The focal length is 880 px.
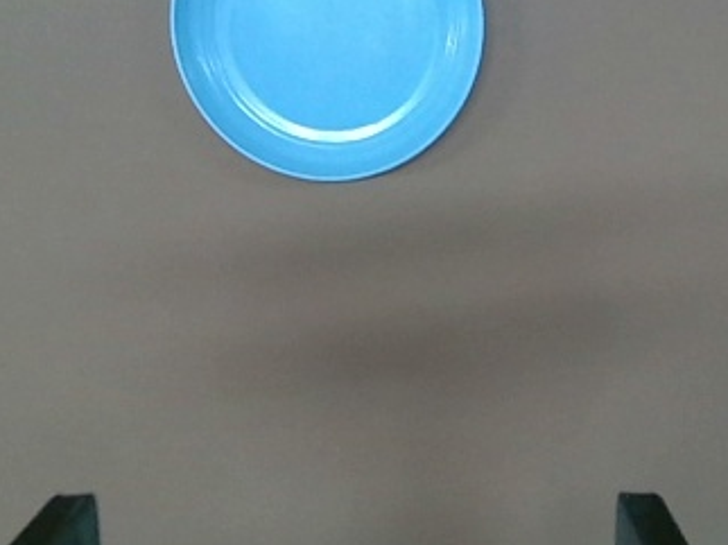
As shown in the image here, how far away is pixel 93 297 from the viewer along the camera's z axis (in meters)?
0.635

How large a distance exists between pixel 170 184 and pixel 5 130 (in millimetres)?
118

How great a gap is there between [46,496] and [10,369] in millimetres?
103

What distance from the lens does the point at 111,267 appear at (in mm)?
627

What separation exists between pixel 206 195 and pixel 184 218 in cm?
2.3

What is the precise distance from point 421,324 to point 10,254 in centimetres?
29.3

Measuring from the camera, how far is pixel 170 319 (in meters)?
0.636

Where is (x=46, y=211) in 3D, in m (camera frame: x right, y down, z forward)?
(-0.219, -0.044, 0.618)

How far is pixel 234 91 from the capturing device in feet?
1.873

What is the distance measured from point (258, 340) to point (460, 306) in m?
0.145

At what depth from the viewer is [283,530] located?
681mm

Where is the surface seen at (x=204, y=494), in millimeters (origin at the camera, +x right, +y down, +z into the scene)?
(-117, 162, 676)

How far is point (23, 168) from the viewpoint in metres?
0.610

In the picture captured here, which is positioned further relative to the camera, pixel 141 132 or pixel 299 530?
pixel 299 530

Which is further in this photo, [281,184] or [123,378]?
[123,378]

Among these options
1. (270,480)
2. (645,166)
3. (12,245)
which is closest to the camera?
(645,166)

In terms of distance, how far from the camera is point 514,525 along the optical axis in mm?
665

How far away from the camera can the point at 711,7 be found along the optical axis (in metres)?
0.540

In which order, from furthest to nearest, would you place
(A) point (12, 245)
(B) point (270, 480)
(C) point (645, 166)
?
1. (B) point (270, 480)
2. (A) point (12, 245)
3. (C) point (645, 166)

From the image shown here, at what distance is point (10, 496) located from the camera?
690 millimetres

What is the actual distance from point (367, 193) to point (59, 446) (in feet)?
0.982

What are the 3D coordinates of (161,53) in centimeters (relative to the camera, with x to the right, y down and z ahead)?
(-13.4, -14.6, 57.8)

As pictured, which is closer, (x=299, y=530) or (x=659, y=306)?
(x=659, y=306)
